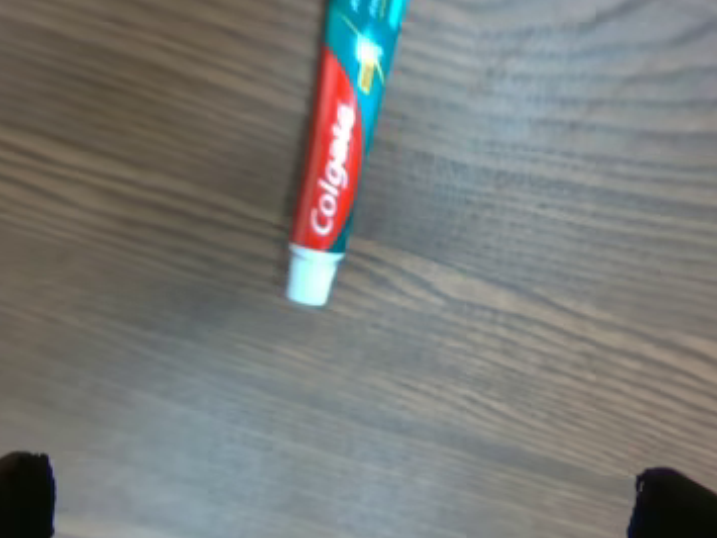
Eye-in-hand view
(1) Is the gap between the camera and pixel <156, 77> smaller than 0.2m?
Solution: No
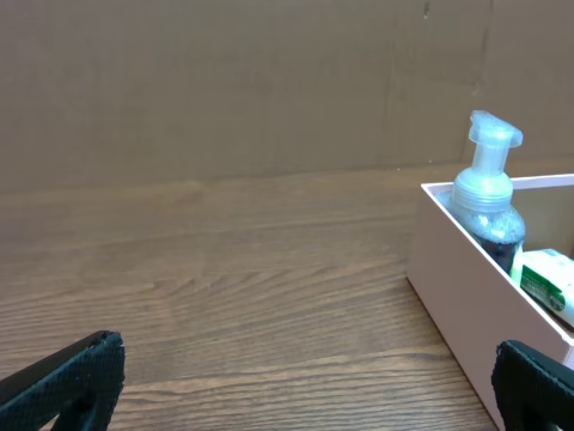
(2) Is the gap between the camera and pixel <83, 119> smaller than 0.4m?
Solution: No
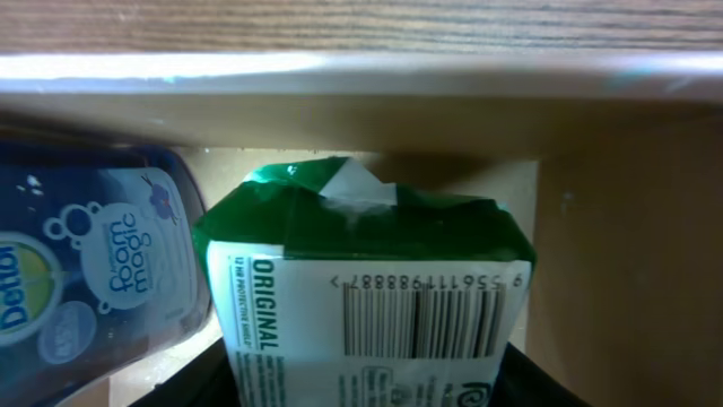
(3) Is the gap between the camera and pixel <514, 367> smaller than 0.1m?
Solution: Yes
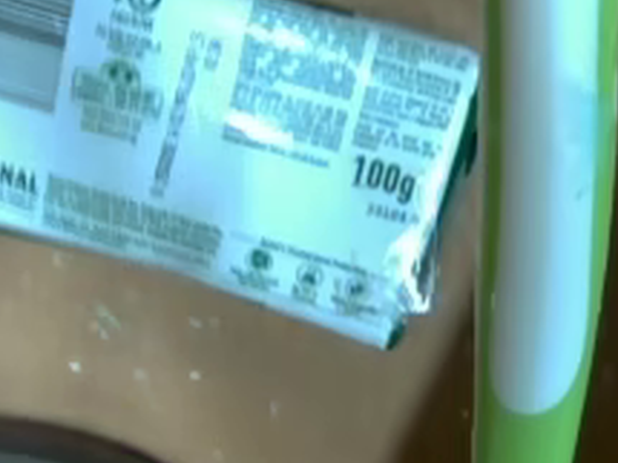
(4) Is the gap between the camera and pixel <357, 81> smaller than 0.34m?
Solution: Yes
